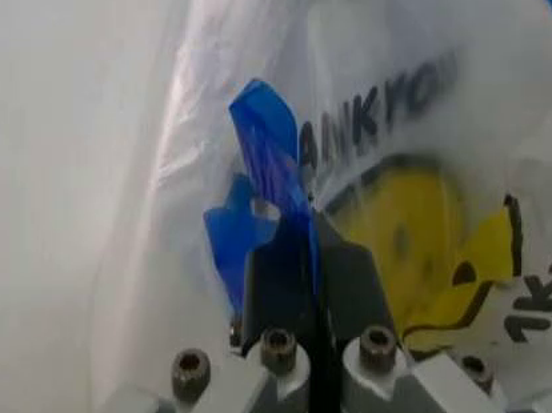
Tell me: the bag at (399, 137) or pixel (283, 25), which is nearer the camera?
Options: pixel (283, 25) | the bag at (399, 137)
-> pixel (283, 25)
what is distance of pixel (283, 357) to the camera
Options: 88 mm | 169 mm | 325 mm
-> 88 mm
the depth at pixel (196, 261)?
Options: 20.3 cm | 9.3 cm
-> 20.3 cm
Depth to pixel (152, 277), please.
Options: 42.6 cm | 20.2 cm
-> 20.2 cm
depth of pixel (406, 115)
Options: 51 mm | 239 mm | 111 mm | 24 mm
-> 239 mm
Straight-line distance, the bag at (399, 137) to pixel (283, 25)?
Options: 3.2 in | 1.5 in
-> 3.2 in
